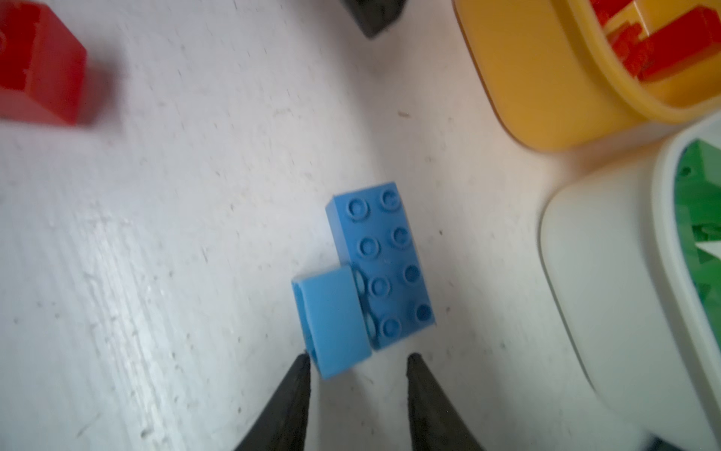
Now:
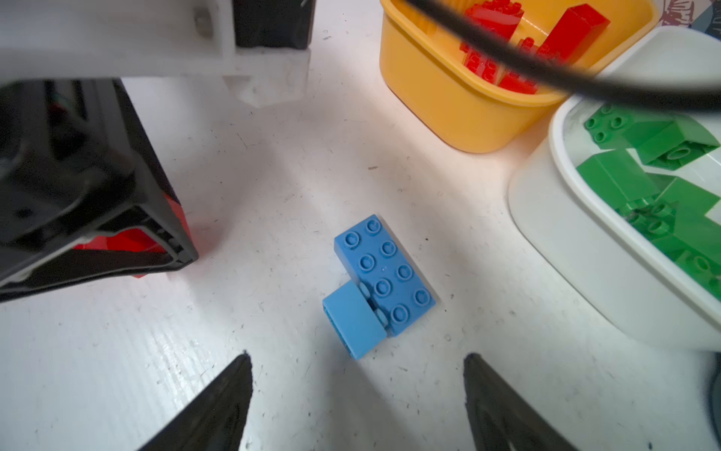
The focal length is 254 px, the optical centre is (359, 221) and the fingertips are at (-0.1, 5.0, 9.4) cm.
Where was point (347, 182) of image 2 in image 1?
[367, 121]
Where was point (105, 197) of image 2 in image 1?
out of view
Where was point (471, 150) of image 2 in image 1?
[525, 139]
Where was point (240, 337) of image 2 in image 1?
[164, 288]
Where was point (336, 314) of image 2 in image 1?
[313, 304]
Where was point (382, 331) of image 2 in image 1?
[367, 345]
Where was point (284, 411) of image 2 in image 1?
[207, 399]
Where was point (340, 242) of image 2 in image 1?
[339, 206]
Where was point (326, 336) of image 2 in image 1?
[286, 318]
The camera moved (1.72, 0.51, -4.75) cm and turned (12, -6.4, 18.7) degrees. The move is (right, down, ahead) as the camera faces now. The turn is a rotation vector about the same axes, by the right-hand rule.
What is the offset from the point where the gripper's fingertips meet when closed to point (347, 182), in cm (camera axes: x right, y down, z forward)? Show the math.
In image 1: (367, 121)
Lens distortion: small, but non-square pixels can throw off triangulation
Depth: about 19.6 cm
Right of the camera: about -0.9 cm
Down from the camera: about -2.8 cm
Offset = (right, down, depth) - fingertips = (-0.9, -2.8, 19.6) - (-0.1, 5.0, 9.4) = (-0.8, -7.8, 10.2) cm
Between the fingers? no
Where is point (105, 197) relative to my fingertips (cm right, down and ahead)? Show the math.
In image 1: out of view, so can't triangulate
Depth: about 7.9 cm
Right of the camera = (x - centre x) * depth / focal length = (105 - 359) * 7.9 / 254 = -7.9 cm
Down from the camera = (y - centre y) * depth / focal length = (197 - 221) * 7.9 / 254 = -0.7 cm
Offset = (right, down, depth) - fingertips = (-7.9, -0.7, 7.9) - (-0.1, 5.0, 9.4) = (-7.8, -5.7, -1.5) cm
Between the fingers? no
